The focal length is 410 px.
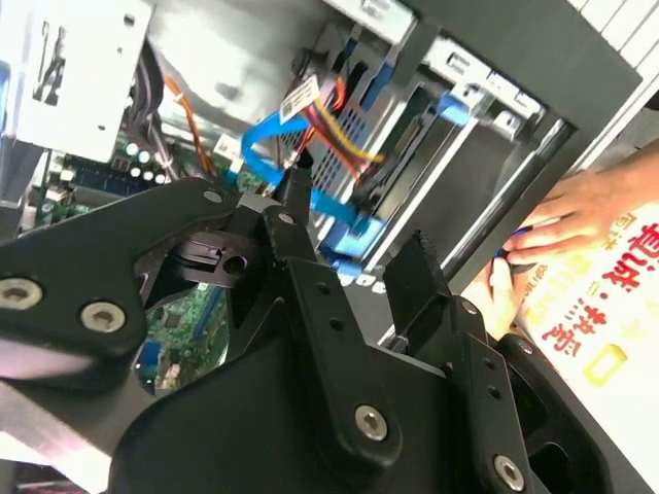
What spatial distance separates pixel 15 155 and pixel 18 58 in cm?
5.9

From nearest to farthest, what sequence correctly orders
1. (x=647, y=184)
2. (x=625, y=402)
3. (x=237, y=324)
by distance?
1. (x=237, y=324)
2. (x=647, y=184)
3. (x=625, y=402)

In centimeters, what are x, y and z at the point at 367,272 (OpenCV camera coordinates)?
(2.5, 1.7, 25.6)

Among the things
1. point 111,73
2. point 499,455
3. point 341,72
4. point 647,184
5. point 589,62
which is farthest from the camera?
point 647,184

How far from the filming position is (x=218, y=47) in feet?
0.959

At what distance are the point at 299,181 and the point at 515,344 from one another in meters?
0.083

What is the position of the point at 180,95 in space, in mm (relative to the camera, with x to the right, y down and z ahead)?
(-102, -105, 283)

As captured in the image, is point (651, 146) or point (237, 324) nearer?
point (237, 324)

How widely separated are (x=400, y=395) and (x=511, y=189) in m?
0.190

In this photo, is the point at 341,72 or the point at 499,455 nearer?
the point at 499,455

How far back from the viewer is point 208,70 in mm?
299

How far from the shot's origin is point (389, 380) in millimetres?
82

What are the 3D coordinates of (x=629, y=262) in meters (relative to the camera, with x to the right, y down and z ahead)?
(0.438, 0.026, 0.585)

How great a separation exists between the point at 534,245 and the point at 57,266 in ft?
1.615

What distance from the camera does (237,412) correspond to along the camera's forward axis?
0.062 metres

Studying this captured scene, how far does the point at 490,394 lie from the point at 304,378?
4.2cm

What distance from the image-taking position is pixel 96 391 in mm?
61

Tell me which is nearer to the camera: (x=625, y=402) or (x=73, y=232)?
(x=73, y=232)

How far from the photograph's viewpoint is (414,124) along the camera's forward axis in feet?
0.679

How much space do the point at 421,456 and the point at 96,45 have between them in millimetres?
154

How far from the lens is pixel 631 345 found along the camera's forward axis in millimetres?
573

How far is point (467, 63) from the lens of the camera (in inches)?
6.86

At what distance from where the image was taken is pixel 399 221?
0.240 m
